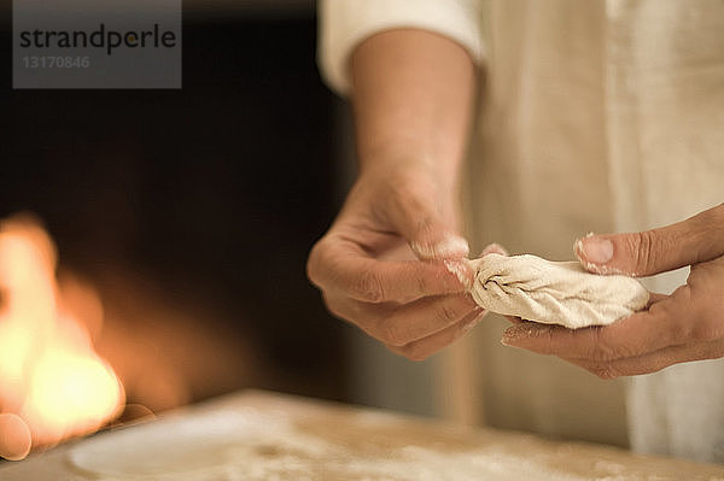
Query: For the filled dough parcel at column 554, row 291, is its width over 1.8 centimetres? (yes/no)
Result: yes
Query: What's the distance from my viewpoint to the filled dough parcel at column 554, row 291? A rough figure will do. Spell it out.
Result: sixty-one centimetres
